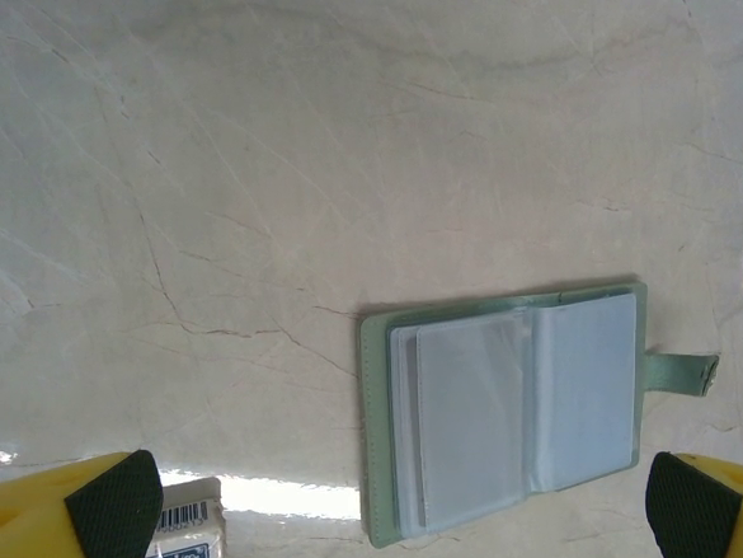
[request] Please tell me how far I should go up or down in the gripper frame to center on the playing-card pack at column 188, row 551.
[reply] Move 8.5 centimetres down.
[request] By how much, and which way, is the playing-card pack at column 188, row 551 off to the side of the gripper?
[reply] Estimate: 7.4 centimetres to the left.
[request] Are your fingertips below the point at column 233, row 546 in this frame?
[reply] No.
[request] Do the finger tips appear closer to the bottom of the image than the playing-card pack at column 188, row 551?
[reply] No.
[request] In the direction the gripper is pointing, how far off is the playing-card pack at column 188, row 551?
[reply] Something like 4.8 centimetres.
